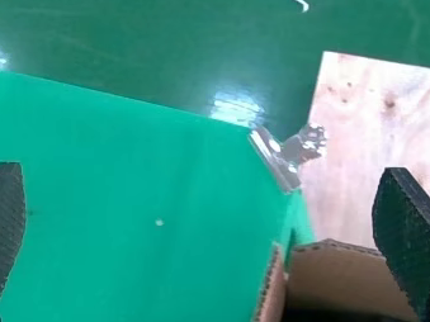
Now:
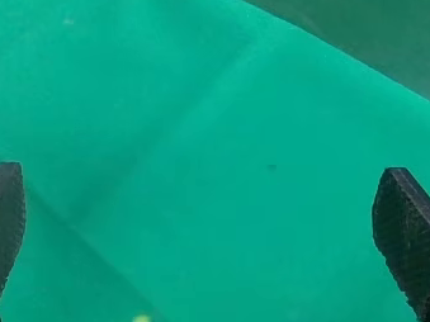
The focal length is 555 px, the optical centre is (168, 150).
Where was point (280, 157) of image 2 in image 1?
[38, 200]
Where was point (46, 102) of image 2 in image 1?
out of view
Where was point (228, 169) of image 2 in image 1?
out of view
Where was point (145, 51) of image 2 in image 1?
out of view
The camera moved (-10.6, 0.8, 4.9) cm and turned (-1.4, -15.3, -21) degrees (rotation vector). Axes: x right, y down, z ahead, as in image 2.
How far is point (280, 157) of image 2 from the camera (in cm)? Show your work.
Same point in image 1: (38, 200)
Lens distortion: small
With the camera's turn undone = (38, 200) rotated by (1.4, 15.3, 21) degrees = (179, 163)
Disparity in x = 179 − 280 = -101 px
Pixels from centre = 179 − 168 = 11 px
Depth = (focal length × move right − pixels from centre × move ahead) / disparity = (555 × (-10.6) − 11 × 4.9) / (-101) = (-5883 − 53.9) / (-101) = -5936.9 / (-101) = 58.8 cm
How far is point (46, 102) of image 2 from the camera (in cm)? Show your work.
Same point in image 1: out of view, so can't triangulate
Depth ≈ 72.0 cm
